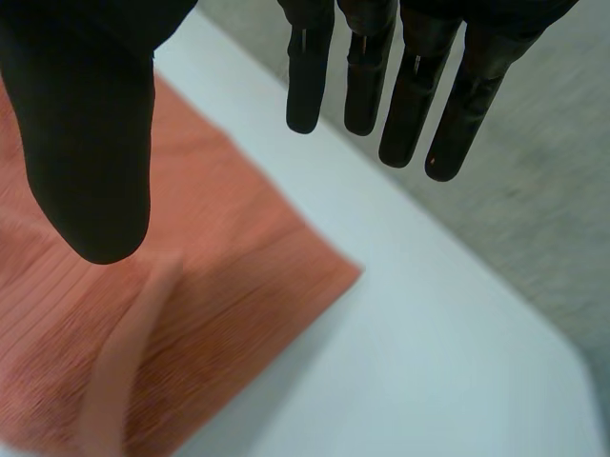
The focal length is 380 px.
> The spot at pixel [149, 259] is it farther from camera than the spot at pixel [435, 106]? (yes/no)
No
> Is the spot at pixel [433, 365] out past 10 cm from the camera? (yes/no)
Yes
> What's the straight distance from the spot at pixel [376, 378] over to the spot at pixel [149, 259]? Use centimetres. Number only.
18.5
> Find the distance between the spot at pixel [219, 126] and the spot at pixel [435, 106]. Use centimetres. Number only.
32.2
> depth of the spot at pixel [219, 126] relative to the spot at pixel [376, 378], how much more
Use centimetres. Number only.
14.2
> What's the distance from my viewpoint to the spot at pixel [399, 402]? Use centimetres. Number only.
27.7
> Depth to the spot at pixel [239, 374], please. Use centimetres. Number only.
22.4
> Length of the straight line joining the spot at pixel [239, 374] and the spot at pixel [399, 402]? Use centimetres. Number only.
12.9
